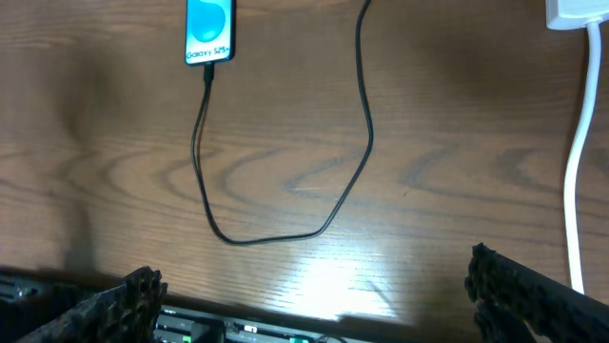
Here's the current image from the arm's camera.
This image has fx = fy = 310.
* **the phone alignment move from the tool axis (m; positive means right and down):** -0.12, -0.07
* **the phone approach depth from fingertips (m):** 0.38
